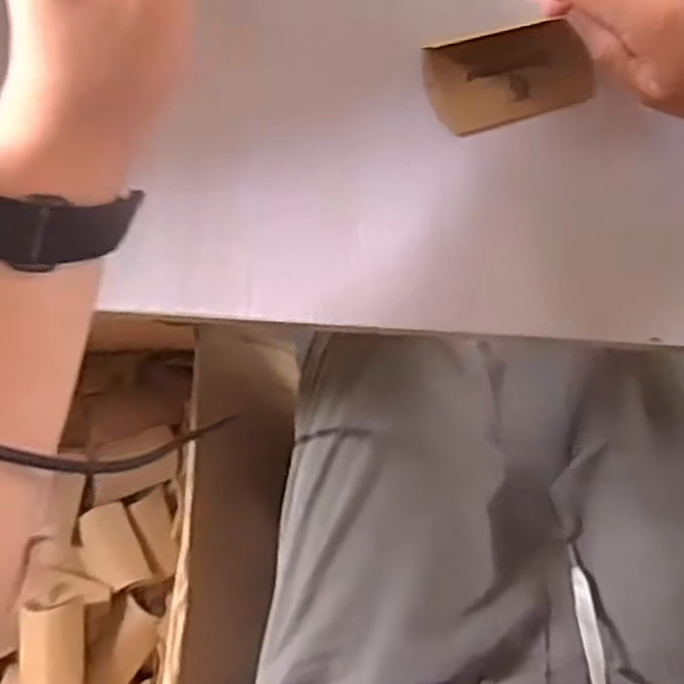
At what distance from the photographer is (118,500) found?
0.88m

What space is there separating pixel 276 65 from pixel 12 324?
21.8 cm

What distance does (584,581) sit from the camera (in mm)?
564

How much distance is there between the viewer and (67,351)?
349 mm

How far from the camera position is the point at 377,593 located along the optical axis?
1.776 ft

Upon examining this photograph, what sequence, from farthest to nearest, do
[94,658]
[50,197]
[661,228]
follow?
1. [94,658]
2. [661,228]
3. [50,197]

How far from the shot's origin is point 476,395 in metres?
0.61

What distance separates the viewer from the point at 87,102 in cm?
28.4

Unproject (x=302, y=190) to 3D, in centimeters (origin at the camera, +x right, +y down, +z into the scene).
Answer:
(-2.1, -8.7, 43.2)

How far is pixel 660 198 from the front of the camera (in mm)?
376

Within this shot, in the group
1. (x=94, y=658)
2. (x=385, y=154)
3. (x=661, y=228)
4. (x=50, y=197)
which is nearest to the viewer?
(x=50, y=197)

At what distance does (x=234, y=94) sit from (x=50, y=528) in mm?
569

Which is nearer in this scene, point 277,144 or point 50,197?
point 50,197

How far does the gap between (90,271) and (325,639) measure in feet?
1.03

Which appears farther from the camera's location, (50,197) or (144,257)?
(144,257)

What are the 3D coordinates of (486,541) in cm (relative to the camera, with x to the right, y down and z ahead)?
(11.0, 14.1, 59.0)

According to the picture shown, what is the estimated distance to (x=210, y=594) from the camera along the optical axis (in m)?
0.69

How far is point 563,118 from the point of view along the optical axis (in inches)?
15.75

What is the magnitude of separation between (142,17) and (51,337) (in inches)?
5.26

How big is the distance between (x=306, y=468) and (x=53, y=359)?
293 mm

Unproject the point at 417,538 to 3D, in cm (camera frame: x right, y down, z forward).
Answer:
(5.5, 12.4, 54.0)

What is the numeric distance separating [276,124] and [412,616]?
318 mm

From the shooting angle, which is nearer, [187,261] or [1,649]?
[187,261]
